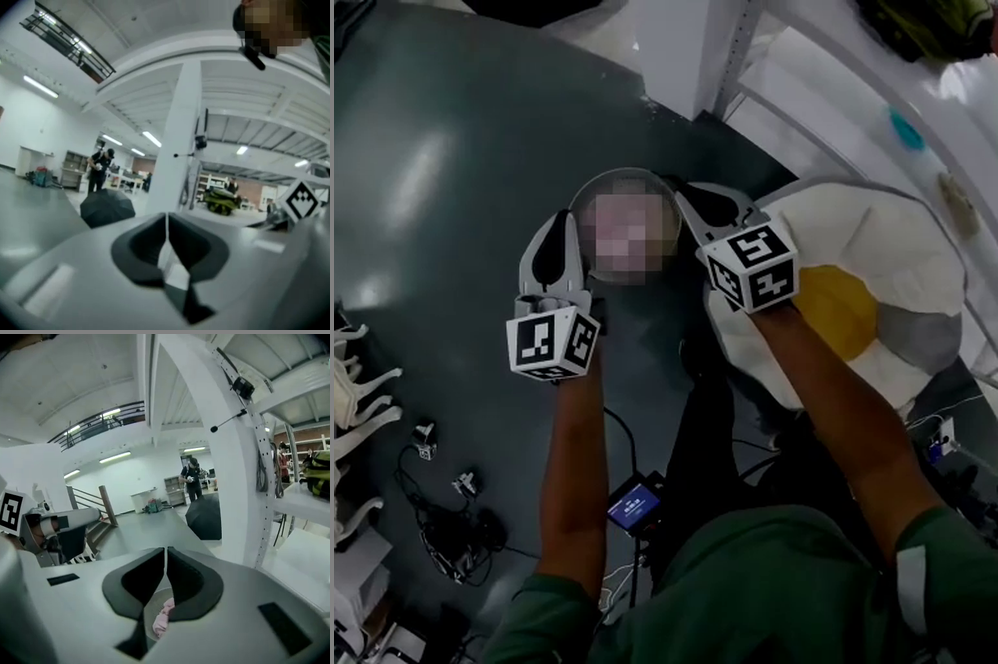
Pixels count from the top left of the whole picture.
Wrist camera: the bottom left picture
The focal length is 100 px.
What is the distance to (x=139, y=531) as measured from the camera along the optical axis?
2.09 m

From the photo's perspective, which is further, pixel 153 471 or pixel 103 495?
pixel 153 471

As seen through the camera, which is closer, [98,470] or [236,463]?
[236,463]

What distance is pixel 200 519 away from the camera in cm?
166.4

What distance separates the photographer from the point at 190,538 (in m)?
1.43

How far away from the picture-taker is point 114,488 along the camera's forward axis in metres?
3.62

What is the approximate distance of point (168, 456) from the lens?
377.4 cm

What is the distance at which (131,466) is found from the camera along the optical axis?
11.854 ft

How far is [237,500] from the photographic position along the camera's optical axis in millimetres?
407

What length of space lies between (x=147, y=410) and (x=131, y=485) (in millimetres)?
2604

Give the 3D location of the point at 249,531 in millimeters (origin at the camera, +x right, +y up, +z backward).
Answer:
(418, -160, -375)

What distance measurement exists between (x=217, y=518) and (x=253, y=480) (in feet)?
4.32

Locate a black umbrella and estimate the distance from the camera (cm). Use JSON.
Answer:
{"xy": [204, 517], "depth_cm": 161.2}

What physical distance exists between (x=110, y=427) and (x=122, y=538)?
3.20 metres

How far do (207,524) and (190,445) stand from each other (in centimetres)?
416.2

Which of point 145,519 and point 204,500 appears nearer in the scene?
point 204,500

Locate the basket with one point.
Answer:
[147, 626]

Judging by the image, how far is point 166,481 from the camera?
3.86 metres

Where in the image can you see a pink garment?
[164,618]

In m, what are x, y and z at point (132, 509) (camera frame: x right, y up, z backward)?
(-1.323, -0.405, -3.834)
